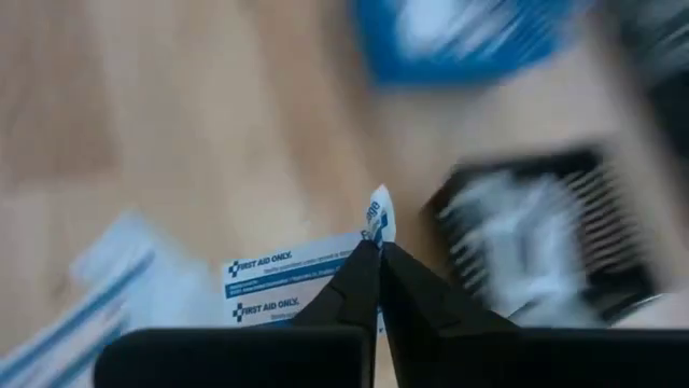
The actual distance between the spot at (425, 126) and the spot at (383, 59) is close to 53 millimeters.
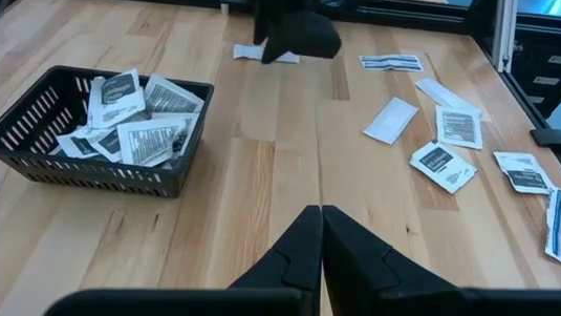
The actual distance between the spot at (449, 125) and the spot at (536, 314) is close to 397 millimeters.
